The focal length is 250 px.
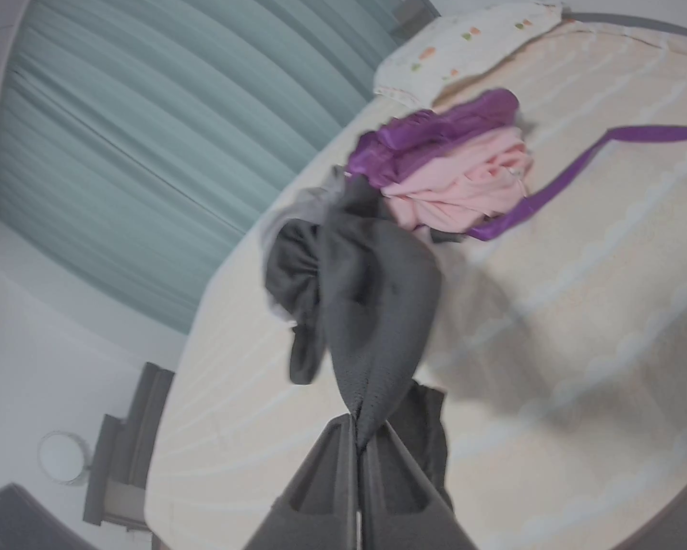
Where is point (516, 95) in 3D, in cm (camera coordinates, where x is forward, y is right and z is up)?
(30.0, 27.7, 29.7)

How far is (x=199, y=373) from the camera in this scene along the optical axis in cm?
74.2

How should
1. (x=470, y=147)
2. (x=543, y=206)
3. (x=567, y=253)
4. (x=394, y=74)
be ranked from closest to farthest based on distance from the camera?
(x=567, y=253) < (x=543, y=206) < (x=470, y=147) < (x=394, y=74)

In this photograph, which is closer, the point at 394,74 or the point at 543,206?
the point at 543,206

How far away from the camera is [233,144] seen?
1.315m

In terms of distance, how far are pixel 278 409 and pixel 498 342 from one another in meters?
0.321

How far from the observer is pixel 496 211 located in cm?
22.2

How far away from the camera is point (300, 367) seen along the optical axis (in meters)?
0.325

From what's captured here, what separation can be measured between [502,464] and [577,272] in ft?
0.516

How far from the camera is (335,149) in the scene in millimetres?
900

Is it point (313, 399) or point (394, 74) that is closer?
point (313, 399)

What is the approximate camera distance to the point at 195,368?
81.6cm

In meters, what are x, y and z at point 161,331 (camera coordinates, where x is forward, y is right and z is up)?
(2.302, -1.982, -0.588)

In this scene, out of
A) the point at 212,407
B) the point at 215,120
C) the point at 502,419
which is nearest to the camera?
the point at 502,419

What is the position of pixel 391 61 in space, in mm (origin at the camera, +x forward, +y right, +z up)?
(690, 159, 732)

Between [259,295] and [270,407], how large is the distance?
34.1cm

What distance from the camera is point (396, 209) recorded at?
0.319 m

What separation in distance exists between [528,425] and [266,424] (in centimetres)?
36.1

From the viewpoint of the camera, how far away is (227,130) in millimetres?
1254

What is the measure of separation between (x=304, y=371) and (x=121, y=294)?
2.785 meters

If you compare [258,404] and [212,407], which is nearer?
[258,404]

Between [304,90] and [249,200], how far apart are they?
762mm

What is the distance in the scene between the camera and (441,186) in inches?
10.04
